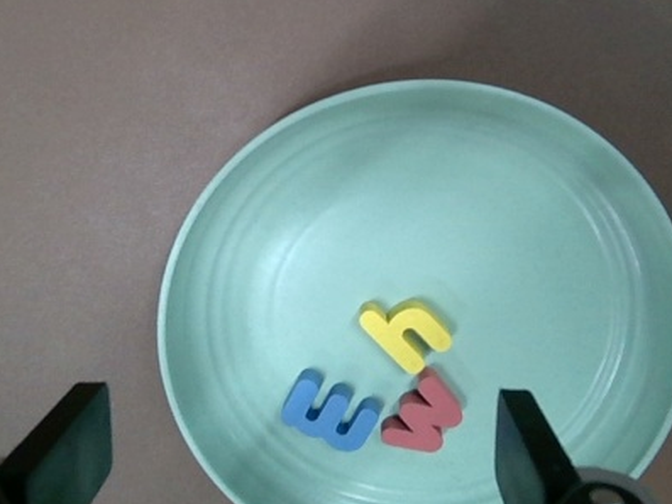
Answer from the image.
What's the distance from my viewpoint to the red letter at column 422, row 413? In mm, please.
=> That's 268 mm.
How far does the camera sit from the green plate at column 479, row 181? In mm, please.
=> Roughly 252 mm from the viewpoint.
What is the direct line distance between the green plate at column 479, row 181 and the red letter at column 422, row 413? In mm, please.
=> 99 mm
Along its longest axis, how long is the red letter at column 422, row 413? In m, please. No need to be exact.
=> Roughly 0.03 m at its longest.
